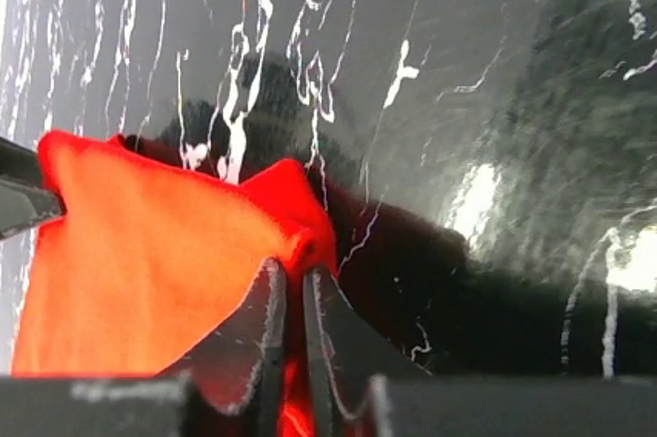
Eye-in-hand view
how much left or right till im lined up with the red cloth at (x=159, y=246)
Around 48 mm to the left.

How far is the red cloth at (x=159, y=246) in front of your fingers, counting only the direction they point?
Around 39 mm to go.

